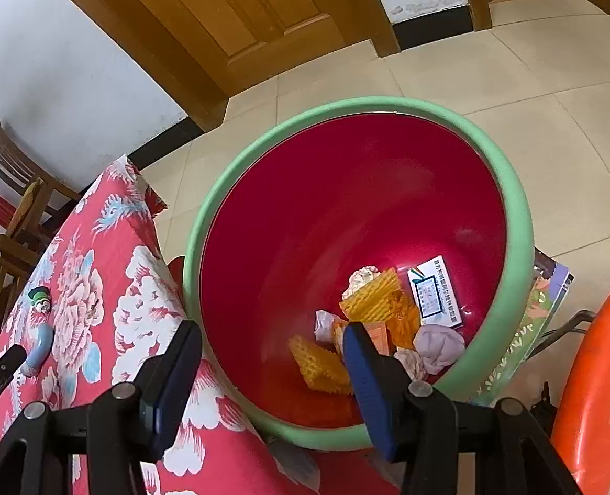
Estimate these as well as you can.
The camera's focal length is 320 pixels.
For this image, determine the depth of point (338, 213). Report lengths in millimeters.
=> From the viewpoint of this photo, point (338, 213) is 335 mm away.
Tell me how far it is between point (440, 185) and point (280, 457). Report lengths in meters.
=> The segment joining point (440, 185) and point (280, 457) has a length of 0.240 m.
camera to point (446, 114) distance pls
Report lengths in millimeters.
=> The distance between the lens and point (446, 114) is 177 mm.
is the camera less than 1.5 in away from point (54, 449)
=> no
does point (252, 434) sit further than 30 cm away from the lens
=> no
